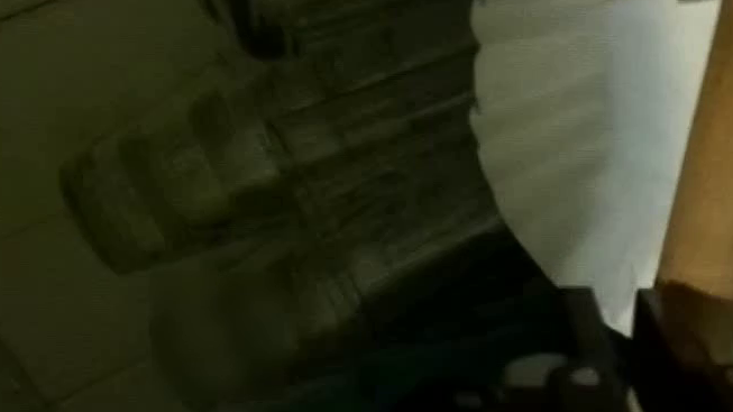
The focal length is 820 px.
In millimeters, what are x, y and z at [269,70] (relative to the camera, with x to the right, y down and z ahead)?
(-38, -54, 341)

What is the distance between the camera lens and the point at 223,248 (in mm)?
369

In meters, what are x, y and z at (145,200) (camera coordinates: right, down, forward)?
(-0.087, -0.002, 0.339)

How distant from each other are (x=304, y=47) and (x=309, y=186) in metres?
0.09

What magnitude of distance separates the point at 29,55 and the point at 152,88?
0.157ft

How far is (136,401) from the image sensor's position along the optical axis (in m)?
0.43

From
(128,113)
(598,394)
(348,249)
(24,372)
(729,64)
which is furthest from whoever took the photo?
(24,372)

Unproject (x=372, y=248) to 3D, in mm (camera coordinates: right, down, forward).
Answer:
(3, 17, 330)

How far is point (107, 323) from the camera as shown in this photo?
409 millimetres

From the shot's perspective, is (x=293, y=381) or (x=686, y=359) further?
(x=293, y=381)

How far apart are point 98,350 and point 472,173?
206 millimetres

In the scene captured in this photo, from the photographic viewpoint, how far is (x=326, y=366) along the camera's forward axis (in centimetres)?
39.0

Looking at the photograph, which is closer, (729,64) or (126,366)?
(729,64)

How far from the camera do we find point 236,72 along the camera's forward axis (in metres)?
0.35

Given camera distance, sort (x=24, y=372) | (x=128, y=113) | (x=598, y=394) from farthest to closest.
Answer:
(x=24, y=372), (x=128, y=113), (x=598, y=394)

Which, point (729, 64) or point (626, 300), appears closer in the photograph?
point (729, 64)

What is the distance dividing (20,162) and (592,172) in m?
0.25

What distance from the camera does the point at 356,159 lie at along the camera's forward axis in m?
0.33

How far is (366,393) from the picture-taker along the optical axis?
15.57 inches

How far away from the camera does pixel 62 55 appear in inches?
14.17

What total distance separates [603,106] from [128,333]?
0.27m

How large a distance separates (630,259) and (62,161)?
9.90 inches

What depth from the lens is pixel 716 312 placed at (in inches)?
5.86
